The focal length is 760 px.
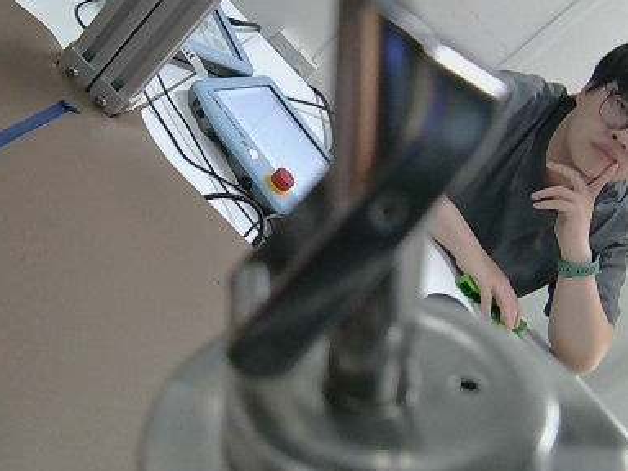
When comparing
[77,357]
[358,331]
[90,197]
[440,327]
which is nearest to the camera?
[358,331]

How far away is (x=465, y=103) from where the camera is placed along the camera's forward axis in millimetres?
122

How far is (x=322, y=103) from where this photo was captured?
1.320 meters

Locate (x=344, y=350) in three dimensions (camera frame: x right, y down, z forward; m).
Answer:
(0.006, 0.022, 0.145)

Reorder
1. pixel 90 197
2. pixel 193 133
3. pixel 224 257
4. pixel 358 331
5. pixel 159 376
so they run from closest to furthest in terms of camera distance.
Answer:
pixel 358 331, pixel 159 376, pixel 90 197, pixel 224 257, pixel 193 133

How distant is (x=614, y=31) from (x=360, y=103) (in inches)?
92.56

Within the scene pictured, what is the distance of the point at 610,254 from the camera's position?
139.4 cm

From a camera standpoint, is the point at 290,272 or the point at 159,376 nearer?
the point at 290,272

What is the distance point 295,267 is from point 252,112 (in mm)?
901

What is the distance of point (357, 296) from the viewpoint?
13.9 centimetres

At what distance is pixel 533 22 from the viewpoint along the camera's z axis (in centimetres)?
229.3

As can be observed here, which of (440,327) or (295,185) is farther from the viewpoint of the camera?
(295,185)

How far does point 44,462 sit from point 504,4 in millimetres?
2182

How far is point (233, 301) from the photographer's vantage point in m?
0.156

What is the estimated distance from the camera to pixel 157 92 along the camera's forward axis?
920 millimetres

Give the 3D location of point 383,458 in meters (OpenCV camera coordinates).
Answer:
(0.012, 0.040, 0.135)

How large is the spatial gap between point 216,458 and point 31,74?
509 mm

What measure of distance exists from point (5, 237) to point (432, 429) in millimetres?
392

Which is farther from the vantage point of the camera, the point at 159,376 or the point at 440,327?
the point at 159,376

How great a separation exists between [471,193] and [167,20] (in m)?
0.919

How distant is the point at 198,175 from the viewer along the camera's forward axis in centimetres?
86.3

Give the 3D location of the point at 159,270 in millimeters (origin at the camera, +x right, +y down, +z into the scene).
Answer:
(-116, 26, 559)

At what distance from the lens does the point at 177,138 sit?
2.913ft
